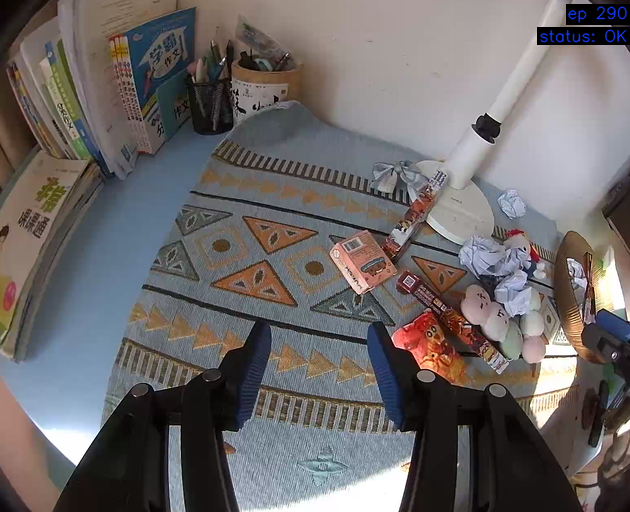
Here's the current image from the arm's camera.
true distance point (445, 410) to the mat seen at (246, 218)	10.1 in
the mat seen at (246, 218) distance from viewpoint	10.7 in
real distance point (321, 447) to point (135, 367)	7.3 in
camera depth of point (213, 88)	10.9 in
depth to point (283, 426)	7.0 in
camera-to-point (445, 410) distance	2.2 in
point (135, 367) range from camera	6.9 in
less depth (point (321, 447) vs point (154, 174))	point (321, 447)
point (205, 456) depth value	1.7 in
